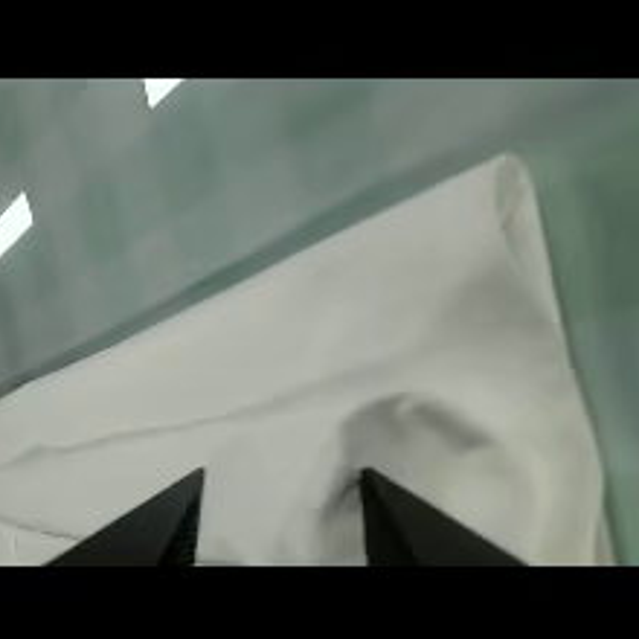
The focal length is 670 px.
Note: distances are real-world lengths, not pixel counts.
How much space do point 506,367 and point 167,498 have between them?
3.90 inches

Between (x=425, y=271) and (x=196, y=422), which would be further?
(x=196, y=422)

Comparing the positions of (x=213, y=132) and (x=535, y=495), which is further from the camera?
(x=213, y=132)

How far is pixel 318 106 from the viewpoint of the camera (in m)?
0.220

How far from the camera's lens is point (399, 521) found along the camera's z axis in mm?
156

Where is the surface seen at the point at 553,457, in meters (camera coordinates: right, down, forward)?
(0.062, 0.037, 0.181)

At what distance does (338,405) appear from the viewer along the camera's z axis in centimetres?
23.3

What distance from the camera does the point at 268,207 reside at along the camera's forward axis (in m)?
0.244

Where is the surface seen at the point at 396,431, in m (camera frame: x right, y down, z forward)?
(0.025, 0.036, 0.215)

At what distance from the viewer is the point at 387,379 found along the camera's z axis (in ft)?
0.710

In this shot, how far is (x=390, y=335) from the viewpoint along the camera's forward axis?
215mm

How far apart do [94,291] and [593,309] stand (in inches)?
10.06

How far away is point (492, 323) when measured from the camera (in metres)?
0.190

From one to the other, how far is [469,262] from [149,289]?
168mm

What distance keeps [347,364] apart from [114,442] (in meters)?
0.180

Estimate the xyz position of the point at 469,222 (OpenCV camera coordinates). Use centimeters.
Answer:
(4.1, -2.7, 19.0)

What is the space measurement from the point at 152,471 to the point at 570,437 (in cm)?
21.9

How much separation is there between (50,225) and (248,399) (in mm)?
175

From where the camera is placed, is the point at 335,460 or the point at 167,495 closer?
the point at 167,495

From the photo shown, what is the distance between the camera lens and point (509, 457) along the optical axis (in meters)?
0.189

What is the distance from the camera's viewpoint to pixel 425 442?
208 millimetres
